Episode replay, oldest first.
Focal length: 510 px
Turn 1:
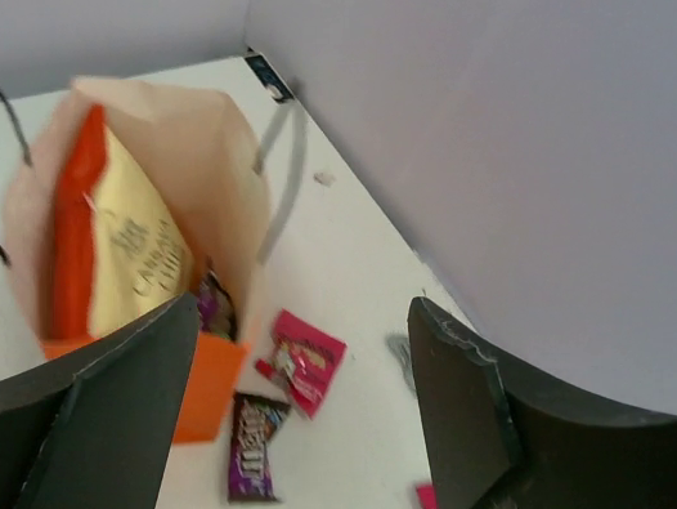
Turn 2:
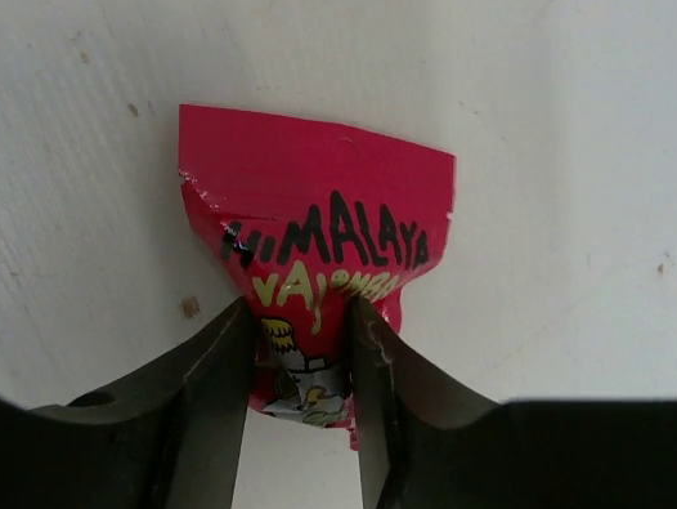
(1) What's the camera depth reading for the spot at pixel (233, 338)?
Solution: 10.9cm.
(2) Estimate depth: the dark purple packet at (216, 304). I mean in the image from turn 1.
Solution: 42.2cm.
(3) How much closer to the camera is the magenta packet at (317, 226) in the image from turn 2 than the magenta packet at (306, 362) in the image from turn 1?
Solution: 43.8cm.
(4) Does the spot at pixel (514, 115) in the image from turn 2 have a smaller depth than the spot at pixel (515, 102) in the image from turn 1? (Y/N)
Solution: Y.
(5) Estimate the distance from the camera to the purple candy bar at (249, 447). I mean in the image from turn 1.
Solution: 47.1cm.
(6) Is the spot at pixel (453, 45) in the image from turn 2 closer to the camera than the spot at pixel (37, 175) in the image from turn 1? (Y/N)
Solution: Y.
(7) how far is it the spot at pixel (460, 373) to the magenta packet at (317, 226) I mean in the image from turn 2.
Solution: 9.9cm.
